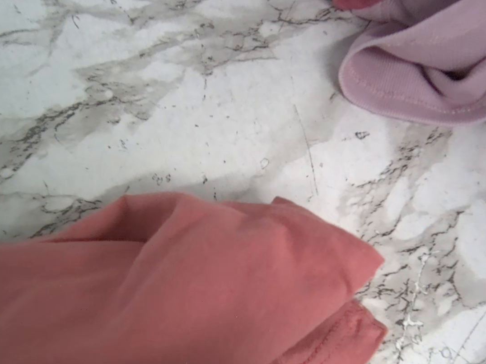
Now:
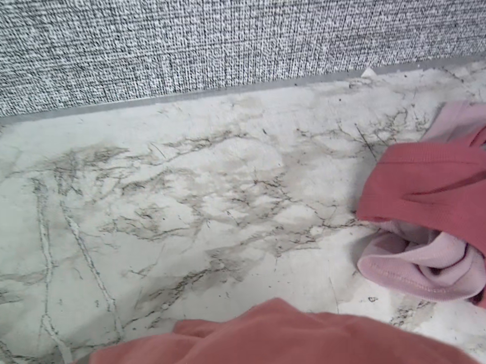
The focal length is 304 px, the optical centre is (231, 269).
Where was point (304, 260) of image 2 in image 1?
[252, 79]
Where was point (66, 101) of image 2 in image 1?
out of view
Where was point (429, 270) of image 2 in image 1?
[446, 77]
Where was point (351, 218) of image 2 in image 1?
[324, 8]
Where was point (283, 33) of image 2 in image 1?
out of view
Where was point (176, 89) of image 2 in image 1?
out of view
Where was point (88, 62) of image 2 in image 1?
out of view
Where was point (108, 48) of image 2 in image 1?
out of view
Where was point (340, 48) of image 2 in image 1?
out of view
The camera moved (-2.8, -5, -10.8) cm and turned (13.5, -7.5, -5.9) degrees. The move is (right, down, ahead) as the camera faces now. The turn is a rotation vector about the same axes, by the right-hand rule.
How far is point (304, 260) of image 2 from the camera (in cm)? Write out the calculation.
Match in image 1: (252, 79)
Lens distortion: small, but non-square pixels can throw off triangulation
Estimated depth ≈ 30.4 cm
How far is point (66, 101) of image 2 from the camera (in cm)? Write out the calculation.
Match in image 1: out of view, so can't triangulate
Estimated depth ≈ 39.2 cm
